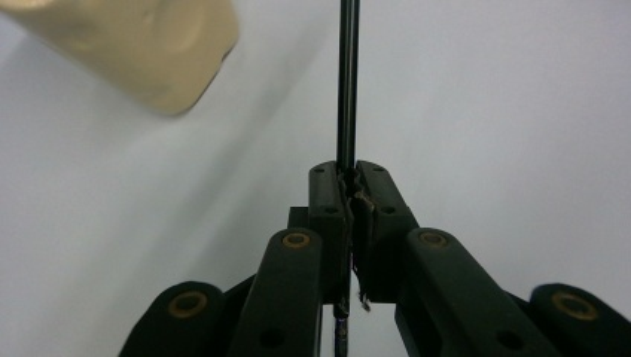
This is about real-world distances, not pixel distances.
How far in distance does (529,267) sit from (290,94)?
0.586 feet

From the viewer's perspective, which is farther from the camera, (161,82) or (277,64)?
(277,64)

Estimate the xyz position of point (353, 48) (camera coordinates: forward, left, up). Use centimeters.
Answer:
(9.8, -1.2, 3.9)

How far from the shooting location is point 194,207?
0.199 meters

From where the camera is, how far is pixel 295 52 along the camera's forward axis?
0.211 meters

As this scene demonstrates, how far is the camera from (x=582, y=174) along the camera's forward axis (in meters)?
0.196

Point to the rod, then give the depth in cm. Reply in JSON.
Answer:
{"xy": [347, 73], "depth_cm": 9.8}

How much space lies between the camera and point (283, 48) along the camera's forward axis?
0.212 meters

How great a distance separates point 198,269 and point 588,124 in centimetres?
25.7

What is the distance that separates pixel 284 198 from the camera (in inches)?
7.82

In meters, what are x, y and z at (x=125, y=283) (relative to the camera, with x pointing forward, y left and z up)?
(0.194, 0.114, -0.064)

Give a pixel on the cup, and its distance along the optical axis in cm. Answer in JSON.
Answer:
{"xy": [149, 45], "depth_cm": 14.1}

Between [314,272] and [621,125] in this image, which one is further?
[621,125]

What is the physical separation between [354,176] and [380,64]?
126mm

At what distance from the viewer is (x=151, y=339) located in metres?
0.050

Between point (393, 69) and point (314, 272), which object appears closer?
point (314, 272)

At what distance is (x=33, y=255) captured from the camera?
19.8cm

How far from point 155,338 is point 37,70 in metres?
0.251

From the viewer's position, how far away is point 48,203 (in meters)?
0.202
